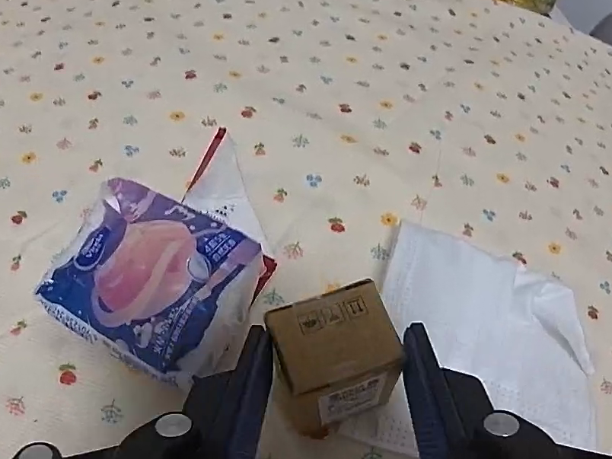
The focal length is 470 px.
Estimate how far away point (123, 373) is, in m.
0.141
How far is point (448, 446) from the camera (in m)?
0.075
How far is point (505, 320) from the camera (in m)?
0.167
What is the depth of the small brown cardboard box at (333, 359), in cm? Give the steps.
True size ≈ 3.2 cm
Edge pixels: (280, 378), (397, 338)
Size in the image = √((397 - 280)² + (378 - 338)²) = 124 px
Depth = focal length · true size / size in the image = 470 · 3.2 / 124 = 12.1 cm
